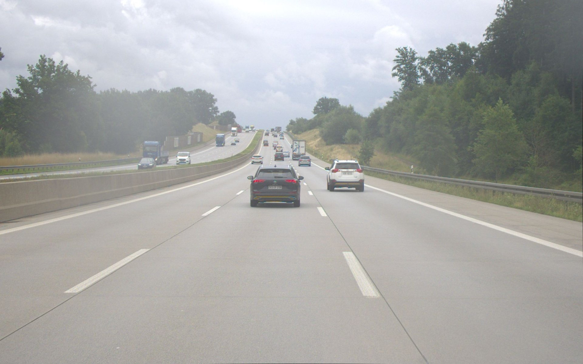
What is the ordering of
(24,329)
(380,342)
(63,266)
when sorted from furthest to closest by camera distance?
(63,266) → (24,329) → (380,342)

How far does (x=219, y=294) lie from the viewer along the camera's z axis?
12.2m

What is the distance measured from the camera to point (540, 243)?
67.8 feet

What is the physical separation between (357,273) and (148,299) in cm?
386

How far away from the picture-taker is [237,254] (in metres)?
17.4

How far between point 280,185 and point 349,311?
73.6 feet

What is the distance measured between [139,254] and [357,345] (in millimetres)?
8831

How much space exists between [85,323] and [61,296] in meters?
2.10

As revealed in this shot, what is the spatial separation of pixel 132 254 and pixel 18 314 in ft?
22.3

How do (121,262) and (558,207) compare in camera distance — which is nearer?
(121,262)

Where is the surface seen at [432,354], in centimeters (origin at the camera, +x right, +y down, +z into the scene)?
(117, 143, 850)

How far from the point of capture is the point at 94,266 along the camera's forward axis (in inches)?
599

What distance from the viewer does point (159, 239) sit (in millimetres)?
20728

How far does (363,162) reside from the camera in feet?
173

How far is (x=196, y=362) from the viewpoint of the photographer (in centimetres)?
810

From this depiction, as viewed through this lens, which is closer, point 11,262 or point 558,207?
point 11,262

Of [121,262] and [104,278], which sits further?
[121,262]

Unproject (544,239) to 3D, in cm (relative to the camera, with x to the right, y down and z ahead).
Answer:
(530, 126, 2163)

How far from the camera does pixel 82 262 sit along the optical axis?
15.9m

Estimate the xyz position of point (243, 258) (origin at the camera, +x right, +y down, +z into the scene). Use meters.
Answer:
(-0.73, 1.28, 16.74)

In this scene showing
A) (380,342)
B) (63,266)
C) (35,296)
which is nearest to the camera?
(380,342)

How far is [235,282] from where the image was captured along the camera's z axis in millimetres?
13445

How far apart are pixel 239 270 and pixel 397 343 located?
6.26 metres
